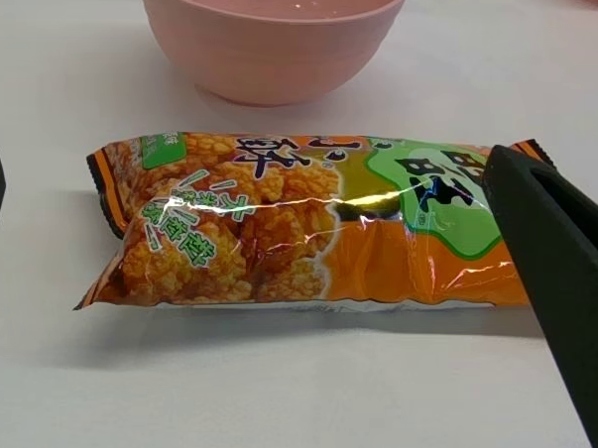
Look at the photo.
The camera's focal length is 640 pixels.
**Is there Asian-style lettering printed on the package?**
Yes, the package has Asian-style characters printed on it.

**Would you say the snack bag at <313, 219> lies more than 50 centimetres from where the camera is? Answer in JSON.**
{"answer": false}

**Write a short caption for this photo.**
Packaged snack near a bowl

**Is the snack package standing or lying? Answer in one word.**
Lying

